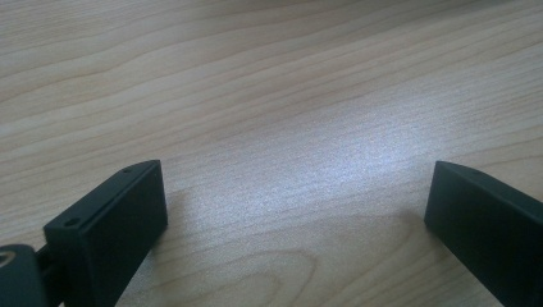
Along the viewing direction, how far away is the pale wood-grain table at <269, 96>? Approx. 0.160 m
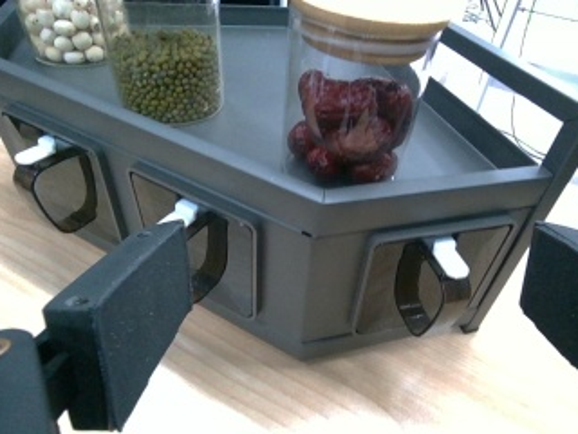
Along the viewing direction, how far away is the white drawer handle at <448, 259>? Approx. 0.167 m
